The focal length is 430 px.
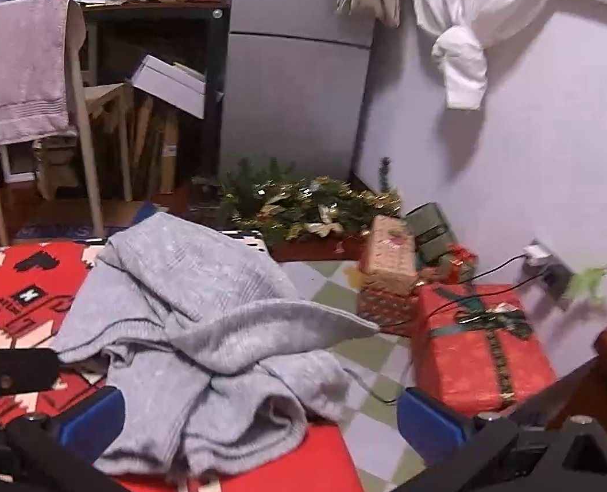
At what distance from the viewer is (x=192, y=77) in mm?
1323

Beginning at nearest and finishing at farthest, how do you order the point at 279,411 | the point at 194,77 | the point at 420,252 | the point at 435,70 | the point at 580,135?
the point at 279,411 → the point at 580,135 → the point at 420,252 → the point at 435,70 → the point at 194,77

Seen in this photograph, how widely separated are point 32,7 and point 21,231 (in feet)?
2.52

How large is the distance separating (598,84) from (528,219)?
0.37 metres

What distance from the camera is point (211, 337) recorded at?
0.21 m

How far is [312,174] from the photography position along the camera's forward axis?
5.158ft

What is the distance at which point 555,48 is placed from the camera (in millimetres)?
765

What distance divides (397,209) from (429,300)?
2.125 ft

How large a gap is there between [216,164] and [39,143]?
67.2 cm

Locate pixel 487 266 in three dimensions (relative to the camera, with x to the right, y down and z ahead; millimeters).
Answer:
(495, 47, 1070)

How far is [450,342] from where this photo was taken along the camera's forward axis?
2.408ft

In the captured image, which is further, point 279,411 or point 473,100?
point 473,100

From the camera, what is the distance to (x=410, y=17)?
1.22m

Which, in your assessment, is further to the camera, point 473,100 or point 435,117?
point 435,117

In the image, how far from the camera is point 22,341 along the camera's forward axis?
0.23m

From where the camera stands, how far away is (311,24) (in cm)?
126.8

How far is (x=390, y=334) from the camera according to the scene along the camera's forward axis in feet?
3.33

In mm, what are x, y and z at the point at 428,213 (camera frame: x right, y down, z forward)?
(325, -89, 1074)

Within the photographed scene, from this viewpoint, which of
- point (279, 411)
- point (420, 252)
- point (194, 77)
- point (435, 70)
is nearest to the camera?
point (279, 411)

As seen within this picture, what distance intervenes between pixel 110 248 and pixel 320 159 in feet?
4.41

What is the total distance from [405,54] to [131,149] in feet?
3.25

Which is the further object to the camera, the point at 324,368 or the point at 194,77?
the point at 194,77

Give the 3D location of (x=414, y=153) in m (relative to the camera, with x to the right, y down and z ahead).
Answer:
(0.367, -0.306, 1.345)
